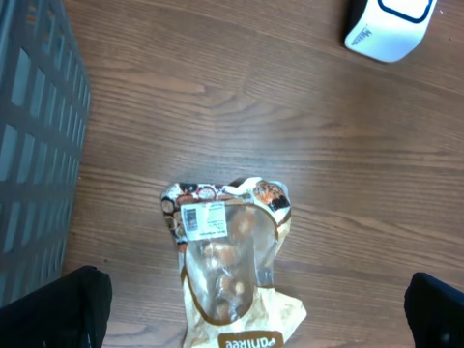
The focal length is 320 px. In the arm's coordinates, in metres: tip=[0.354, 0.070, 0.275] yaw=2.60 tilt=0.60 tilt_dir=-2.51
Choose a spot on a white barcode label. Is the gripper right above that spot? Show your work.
White barcode label: pixel (203, 217)
Spot straight below the gripper: (193, 226)
Offset right in the image ≈ 0.010 m
Offset up in the image ≈ 0.011 m
Image right, in the arm's axes = (cos(yaw), sin(yaw)) = (cos(2.60), sin(2.60)) = (-0.857, 0.516)
Image up, in the arm's axes = (-sin(yaw), cos(yaw)) = (-0.516, -0.857)
Move = offset right × image right + offset up × image up = 0.010 × (-0.857, 0.516) + 0.011 × (-0.516, -0.857) = (-0.014, -0.004) m
Target = tip + move = (0.354, 0.070) + (-0.014, -0.004) = (0.340, 0.066) m
Length of the move = √((-0.014)² + (-0.004)²) = 0.015 m
Lined up (within 0.02 m)? 0.015 < 0.02, so yes
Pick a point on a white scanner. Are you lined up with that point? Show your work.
White scanner: pixel (388, 22)
Spot straight below the gripper: (193, 226)
Offset right in the image ≈ 0.223 m
Offset up in the image ≈ 0.248 m
Image right, in the arm's axes = (cos(yaw), sin(yaw)) = (cos(2.60), sin(2.60)) = (-0.857, 0.516)
Image up, in the arm's axes = (-sin(yaw), cos(yaw)) = (-0.516, -0.857)
Move = offset right × image right + offset up × image up = 0.223 × (-0.857, 0.516) + 0.248 × (-0.516, -0.857) = (-0.319, -0.097) m
Target = tip + move = (0.354, 0.070) + (-0.319, -0.097) = (0.035, -0.027) m
Length of the move = √((-0.319)² + (-0.097)²) = 0.333 m
Lined up (within 0.02 m)? 0.333 ≥ 0.02, so no
